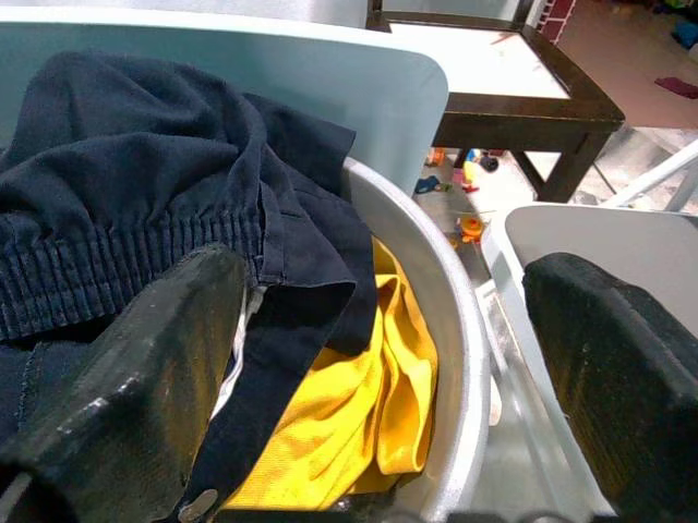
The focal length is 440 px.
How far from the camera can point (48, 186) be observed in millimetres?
158

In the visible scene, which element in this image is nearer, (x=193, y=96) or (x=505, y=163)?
(x=193, y=96)

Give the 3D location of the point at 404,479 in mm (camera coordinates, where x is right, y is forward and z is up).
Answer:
(29, 231, -118)

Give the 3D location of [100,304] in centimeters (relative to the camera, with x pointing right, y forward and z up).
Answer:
(-9.0, 16.1, -1.8)

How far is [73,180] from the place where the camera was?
160 millimetres

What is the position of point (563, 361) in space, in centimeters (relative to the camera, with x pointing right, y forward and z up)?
(4.3, 8.8, -2.1)

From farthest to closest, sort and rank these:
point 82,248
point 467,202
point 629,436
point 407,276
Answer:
1. point 467,202
2. point 407,276
3. point 82,248
4. point 629,436

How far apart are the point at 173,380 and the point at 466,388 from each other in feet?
0.581

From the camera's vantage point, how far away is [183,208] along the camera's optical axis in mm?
174

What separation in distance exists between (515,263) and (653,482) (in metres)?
0.450

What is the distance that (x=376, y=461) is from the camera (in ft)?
0.797

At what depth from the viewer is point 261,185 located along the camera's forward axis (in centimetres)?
18.7

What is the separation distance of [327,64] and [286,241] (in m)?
0.187

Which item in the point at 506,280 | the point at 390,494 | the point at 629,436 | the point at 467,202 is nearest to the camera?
the point at 629,436

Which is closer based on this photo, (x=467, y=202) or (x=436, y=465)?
(x=436, y=465)

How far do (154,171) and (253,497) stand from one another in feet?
0.487

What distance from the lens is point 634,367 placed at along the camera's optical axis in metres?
0.066

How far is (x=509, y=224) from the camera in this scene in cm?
53.2

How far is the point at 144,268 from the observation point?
0.546 feet

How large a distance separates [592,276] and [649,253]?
22.31 inches

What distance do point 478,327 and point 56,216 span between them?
198 millimetres

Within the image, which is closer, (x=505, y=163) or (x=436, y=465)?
(x=436, y=465)

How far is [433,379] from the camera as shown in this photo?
0.789 feet
